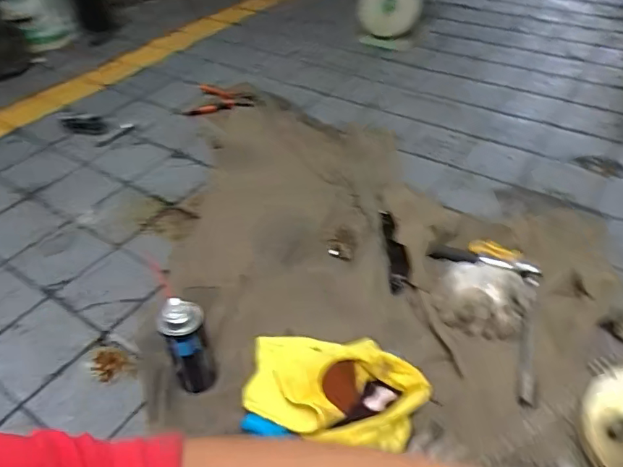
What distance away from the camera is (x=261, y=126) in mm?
1174

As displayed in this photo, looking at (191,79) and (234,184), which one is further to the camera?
(191,79)

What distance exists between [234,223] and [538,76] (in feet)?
3.458

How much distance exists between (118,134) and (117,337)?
555 mm

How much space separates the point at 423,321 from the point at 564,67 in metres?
1.068

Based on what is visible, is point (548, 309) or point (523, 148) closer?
point (548, 309)

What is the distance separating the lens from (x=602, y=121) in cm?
119.7

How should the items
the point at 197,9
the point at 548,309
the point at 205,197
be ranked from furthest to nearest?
the point at 197,9, the point at 205,197, the point at 548,309

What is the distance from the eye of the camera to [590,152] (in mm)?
1148

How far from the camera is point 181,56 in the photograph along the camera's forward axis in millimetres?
1449

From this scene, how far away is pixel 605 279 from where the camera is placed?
0.786 metres

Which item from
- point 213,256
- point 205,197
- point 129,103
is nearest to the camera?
point 213,256

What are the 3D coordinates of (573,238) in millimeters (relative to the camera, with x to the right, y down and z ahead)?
(452, 8, 857)

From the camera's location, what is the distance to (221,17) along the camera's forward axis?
5.156 feet

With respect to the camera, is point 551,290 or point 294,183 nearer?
point 551,290

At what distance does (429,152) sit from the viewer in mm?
1215

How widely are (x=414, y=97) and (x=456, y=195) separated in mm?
454

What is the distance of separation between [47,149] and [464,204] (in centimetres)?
92.4

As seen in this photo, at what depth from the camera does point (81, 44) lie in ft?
4.939

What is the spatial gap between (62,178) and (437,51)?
3.827 ft

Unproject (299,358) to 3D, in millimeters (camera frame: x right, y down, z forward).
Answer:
(-17, 176, 702)

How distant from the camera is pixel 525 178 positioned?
109.2 centimetres

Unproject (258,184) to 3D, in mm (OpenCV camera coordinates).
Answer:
(-111, -103, 1045)
